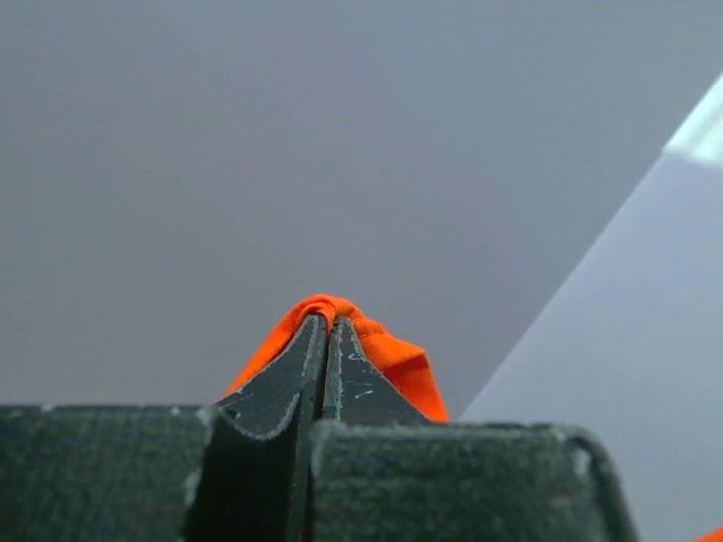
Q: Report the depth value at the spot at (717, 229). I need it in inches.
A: 31.6
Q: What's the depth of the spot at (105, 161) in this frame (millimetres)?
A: 571
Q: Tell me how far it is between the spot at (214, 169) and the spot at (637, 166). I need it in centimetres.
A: 75.4
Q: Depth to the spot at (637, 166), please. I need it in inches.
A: 35.5
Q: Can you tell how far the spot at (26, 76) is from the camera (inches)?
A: 19.7
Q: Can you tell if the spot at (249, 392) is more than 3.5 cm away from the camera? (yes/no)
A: yes
